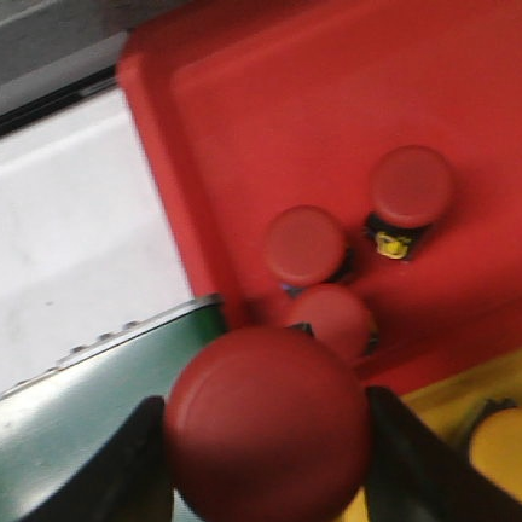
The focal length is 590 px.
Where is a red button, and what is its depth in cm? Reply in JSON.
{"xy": [267, 429], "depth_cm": 9.8}
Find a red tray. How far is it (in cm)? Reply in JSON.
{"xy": [270, 103], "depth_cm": 36.7}
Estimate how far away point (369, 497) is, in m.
0.109
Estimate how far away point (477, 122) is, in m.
0.342
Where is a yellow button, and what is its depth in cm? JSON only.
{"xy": [520, 447], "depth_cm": 23.9}
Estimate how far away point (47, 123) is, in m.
0.390
